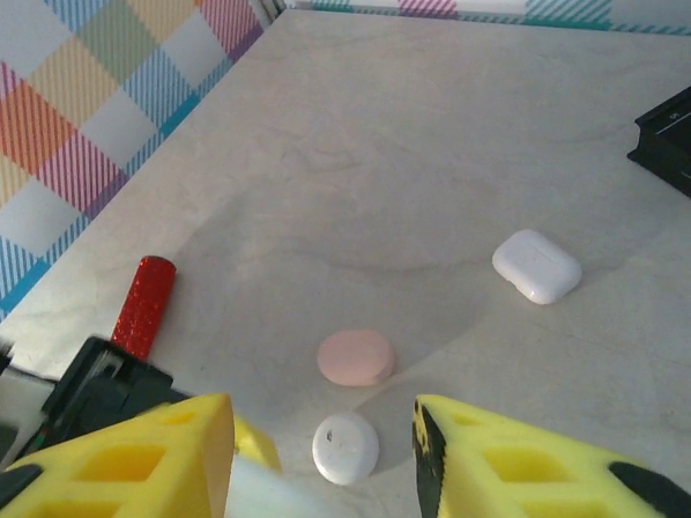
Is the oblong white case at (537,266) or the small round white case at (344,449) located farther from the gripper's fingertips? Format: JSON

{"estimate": "oblong white case"}

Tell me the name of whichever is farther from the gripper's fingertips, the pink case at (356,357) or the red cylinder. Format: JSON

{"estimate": "red cylinder"}

